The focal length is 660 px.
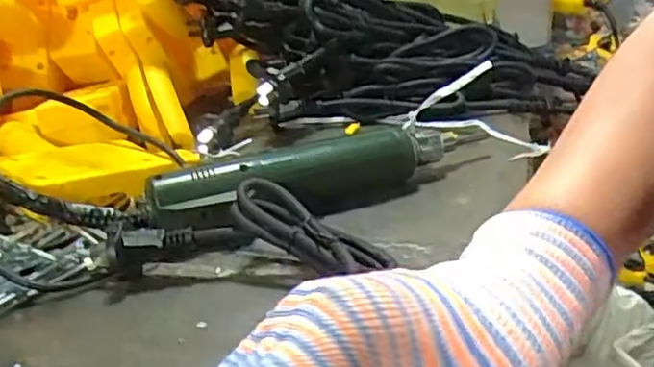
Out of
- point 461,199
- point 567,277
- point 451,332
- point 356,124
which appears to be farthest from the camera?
point 356,124

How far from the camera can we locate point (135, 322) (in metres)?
0.35

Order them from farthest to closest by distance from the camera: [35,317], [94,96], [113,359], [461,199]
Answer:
[94,96] → [461,199] → [35,317] → [113,359]

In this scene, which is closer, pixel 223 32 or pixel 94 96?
pixel 94 96

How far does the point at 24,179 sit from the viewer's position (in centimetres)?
40.7

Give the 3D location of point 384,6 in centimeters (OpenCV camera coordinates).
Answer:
(5.5, -17.2, 64.2)

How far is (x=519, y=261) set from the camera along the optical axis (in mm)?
212

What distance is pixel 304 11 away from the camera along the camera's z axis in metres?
0.59

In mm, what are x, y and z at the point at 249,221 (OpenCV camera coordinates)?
(-44, 21, 374)

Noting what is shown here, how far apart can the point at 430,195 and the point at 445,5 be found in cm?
30.9

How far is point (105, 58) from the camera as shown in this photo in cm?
59.8

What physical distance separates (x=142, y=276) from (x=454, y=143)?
242 millimetres

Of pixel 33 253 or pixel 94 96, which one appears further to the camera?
pixel 94 96

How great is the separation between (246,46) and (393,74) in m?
0.16

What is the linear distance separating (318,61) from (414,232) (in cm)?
24.0

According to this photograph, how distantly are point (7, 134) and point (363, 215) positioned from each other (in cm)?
29.5

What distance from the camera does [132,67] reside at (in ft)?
1.87

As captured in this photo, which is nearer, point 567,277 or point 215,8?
point 567,277

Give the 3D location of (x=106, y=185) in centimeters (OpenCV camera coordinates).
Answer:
(-14.6, 0.2, 43.8)

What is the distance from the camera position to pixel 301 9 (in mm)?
595

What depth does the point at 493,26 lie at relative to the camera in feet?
2.28

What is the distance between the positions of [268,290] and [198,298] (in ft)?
0.13

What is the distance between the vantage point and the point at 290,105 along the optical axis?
1.923ft
